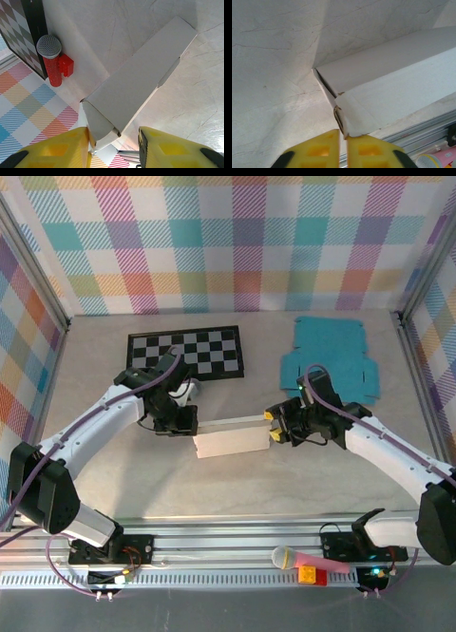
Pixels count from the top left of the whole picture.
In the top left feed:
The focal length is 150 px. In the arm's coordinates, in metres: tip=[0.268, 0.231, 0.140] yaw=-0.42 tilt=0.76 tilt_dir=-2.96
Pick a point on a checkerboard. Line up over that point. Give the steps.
Checkerboard: at (14, 20)
Going straight down, the gripper lands at: (113, 133)
Error right in the image ~ -0.329 m
Error up in the image ~ -0.063 m (as if seen from straight overhead; perspective puts the point's pixel above the landing spot)
Image right, in the arm's axes = (cos(yaw), sin(yaw)) = (cos(-0.42), sin(-0.42)) = (0.913, -0.408)
Image up, in the arm's axes = (-sin(yaw), cos(yaw)) = (0.408, 0.913)
Move = error right * image right + error up * image up = -0.329 * (0.913, -0.408) + (-0.063) * (0.408, 0.913) = (-0.326, 0.077) m
Goal = tip + move = (0.268, 0.231) + (-0.326, 0.077) = (-0.058, 0.308) m
Distance to move = sqrt((-0.326)**2 + 0.077**2) = 0.335 m
Lined up already (within 0.02 m)? 0.335 >= 0.02, so no
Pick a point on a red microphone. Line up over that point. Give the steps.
Red microphone: at (52, 60)
Going straight down, the gripper lands at: (113, 133)
Error right in the image ~ -0.252 m
Error up in the image ~ -0.143 m (as if seen from straight overhead; perspective puts the point's pixel above the landing spot)
Image right, in the arm's axes = (cos(yaw), sin(yaw)) = (cos(-0.42), sin(-0.42)) = (0.913, -0.408)
Image up, in the arm's axes = (-sin(yaw), cos(yaw)) = (0.408, 0.913)
Move = error right * image right + error up * image up = -0.252 * (0.913, -0.408) + (-0.143) * (0.408, 0.913) = (-0.288, -0.028) m
Goal = tip + move = (0.268, 0.231) + (-0.288, -0.028) = (-0.020, 0.203) m
Distance to move = sqrt((-0.288)**2 + (-0.028)**2) = 0.289 m
Lined up already (within 0.02 m)? 0.289 >= 0.02, so no
